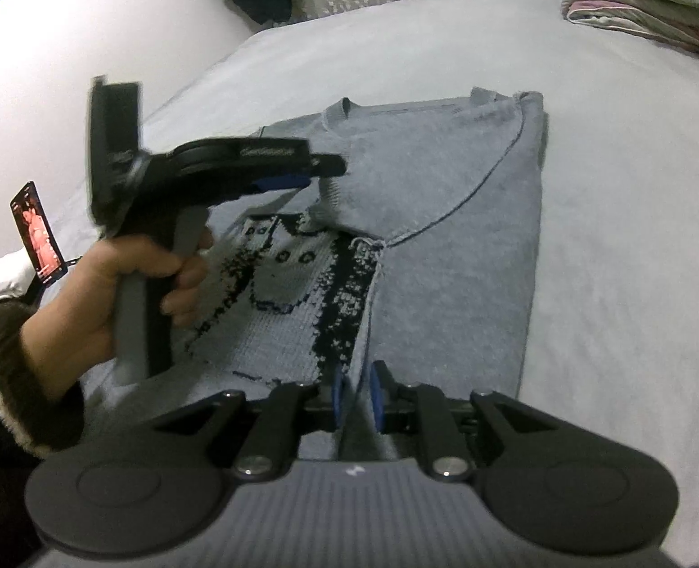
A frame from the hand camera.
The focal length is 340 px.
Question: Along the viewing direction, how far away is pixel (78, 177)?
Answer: I'd say 116.9 cm.

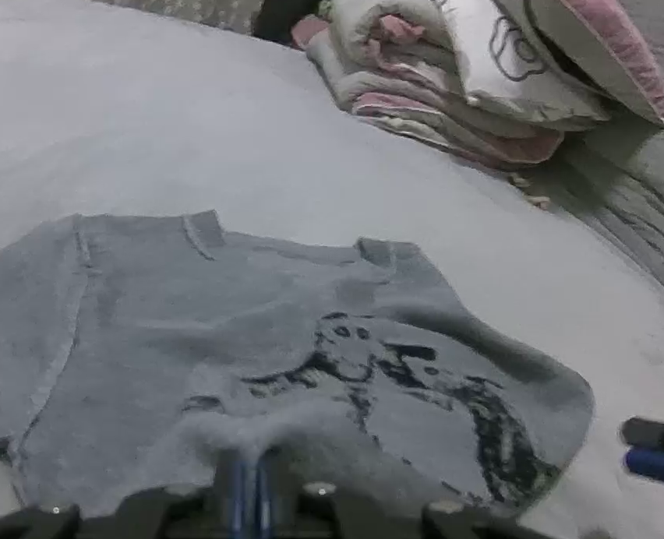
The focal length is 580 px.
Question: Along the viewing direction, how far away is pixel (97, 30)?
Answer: I'd say 101.7 cm.

